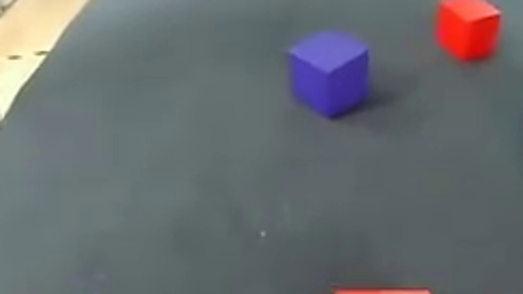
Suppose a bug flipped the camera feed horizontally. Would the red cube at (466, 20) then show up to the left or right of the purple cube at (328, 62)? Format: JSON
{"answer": "left"}

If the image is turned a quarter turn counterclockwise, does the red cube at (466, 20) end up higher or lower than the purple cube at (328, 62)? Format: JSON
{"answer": "higher"}

